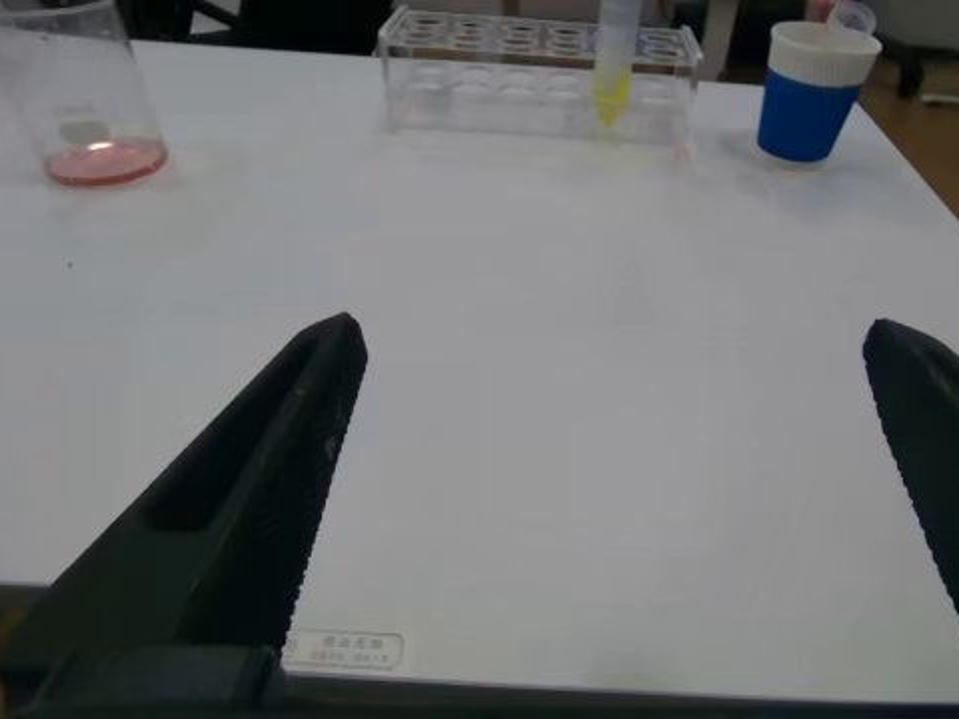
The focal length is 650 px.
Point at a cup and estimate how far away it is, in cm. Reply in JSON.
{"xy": [822, 52], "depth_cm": 45.3}
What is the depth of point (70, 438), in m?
0.276
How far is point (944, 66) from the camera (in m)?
3.097
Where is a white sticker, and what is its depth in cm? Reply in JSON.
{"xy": [364, 652], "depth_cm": 21.9}
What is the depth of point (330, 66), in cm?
60.3
